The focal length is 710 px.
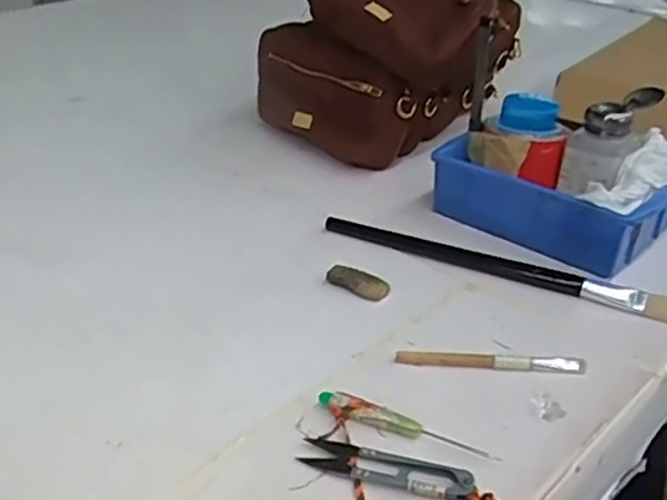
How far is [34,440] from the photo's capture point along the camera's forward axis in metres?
0.448

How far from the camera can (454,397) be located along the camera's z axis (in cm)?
47.6

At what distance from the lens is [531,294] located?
1.914 feet

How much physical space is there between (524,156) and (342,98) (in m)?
0.229

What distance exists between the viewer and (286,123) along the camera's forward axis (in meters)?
0.840

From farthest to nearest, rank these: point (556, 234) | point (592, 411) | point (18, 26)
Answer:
1. point (18, 26)
2. point (556, 234)
3. point (592, 411)

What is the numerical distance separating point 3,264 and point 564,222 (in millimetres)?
494

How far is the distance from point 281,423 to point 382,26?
46.2cm

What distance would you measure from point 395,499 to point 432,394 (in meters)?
0.093

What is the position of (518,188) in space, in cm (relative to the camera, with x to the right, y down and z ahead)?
(16.0, -5.3, 62.1)

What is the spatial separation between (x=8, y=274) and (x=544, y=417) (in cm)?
45.6

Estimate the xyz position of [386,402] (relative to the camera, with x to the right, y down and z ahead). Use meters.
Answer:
(0.035, 0.101, 0.472)

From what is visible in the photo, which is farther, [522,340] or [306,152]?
[306,152]

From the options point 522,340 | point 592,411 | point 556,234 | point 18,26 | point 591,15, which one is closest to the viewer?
point 592,411

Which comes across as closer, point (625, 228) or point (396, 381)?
point (396, 381)

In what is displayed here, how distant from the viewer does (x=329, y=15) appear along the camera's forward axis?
2.609ft

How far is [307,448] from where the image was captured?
43.4cm

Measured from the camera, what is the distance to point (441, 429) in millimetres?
450

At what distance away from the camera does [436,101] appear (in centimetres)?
79.7

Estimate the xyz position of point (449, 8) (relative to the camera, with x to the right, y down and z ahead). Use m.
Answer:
(0.118, -0.246, 0.727)

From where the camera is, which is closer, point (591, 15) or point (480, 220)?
point (480, 220)

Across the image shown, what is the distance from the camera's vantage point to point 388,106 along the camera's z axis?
76.1 cm

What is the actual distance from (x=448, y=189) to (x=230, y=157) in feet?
0.925
